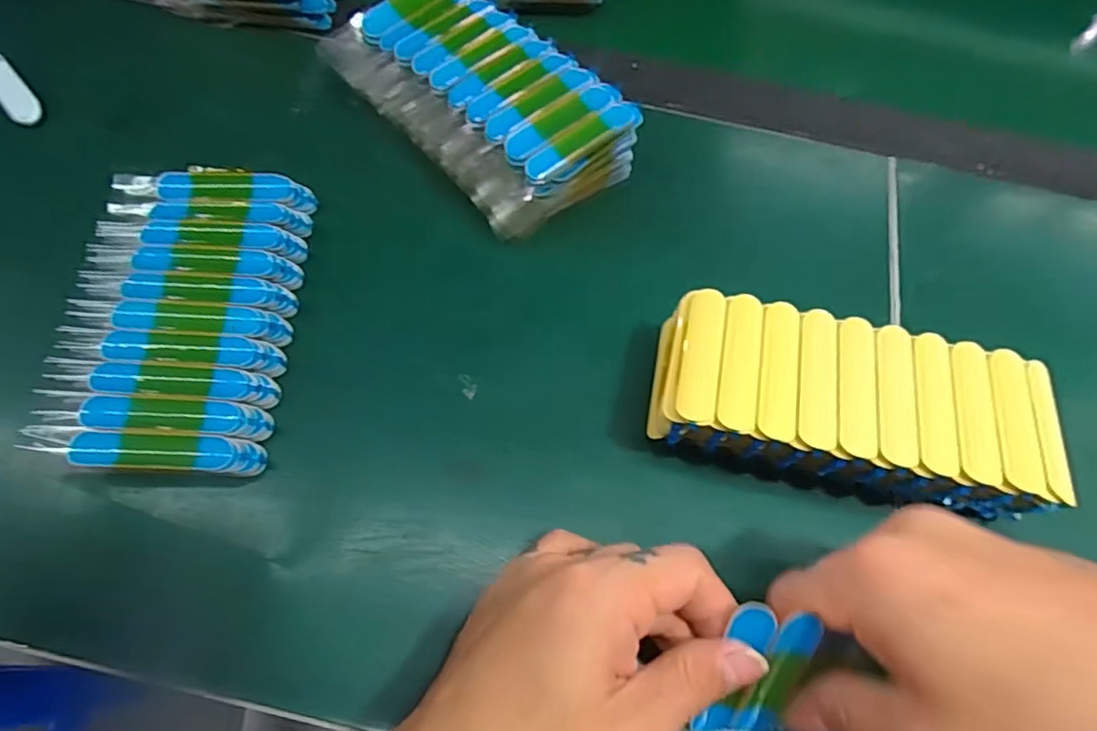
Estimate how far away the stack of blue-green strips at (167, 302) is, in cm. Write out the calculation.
Endpoints: (200, 166), (140, 473)
True size ~ 14.3 cm
Apparent size = sqrt((200 - 140)**2 + (473 - 166)**2) = 313 px
Focal length ~ 620 px
Depth = focal length * true size / apparent size = 620 * 14.3 / 313 = 28.3 cm
